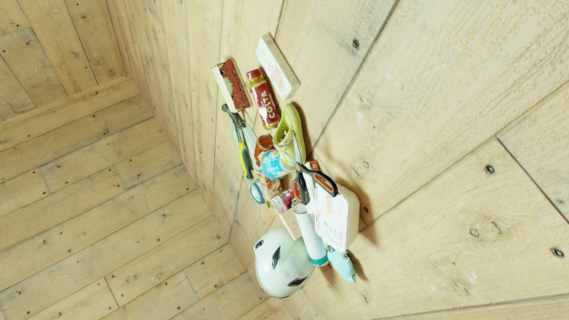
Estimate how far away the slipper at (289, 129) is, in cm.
112.1
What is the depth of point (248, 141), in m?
1.551
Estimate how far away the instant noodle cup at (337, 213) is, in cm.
105.9
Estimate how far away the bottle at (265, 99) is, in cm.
117.9
